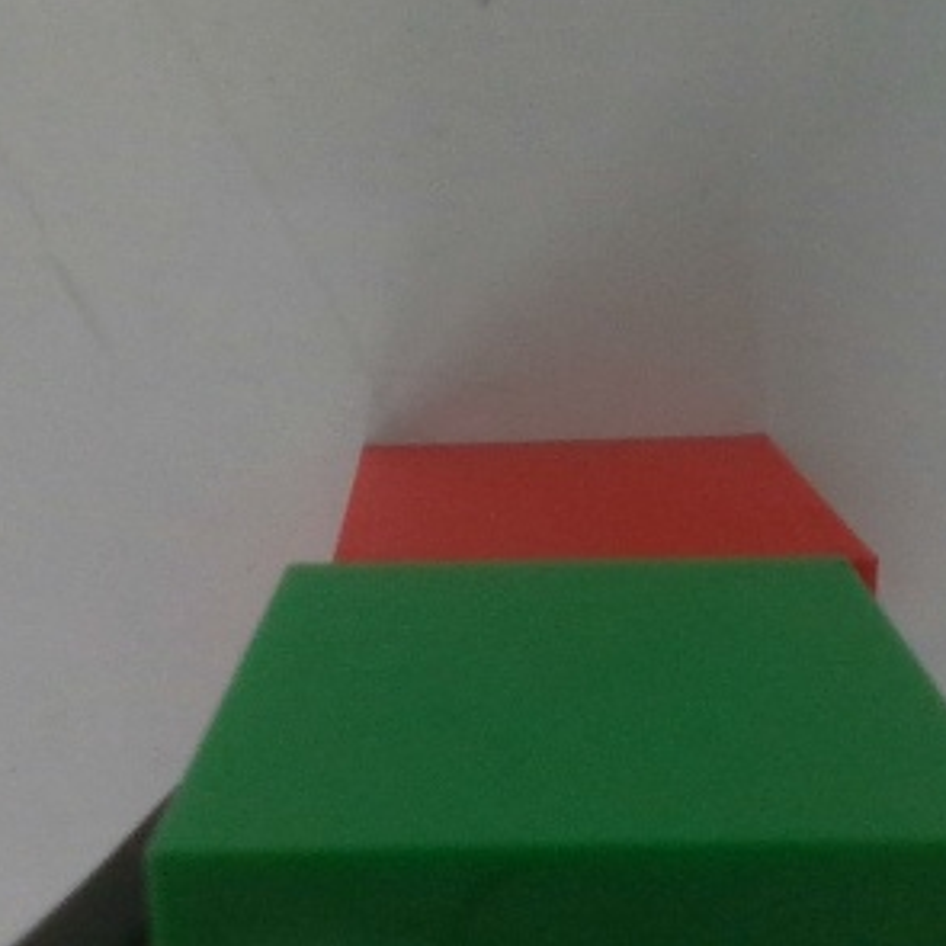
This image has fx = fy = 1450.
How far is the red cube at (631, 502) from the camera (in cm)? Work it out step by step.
True span ≈ 5.5 cm
Edge pixels: (354, 489), (834, 512)
Apparent span = √((834 - 354)² + (512 - 489)²) = 481 px
Depth = focal length × true span / apparent span = 1450 × 5.5 / 481 = 16.6 cm
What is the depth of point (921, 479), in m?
0.181
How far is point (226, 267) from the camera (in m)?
0.170
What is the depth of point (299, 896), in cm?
8.1
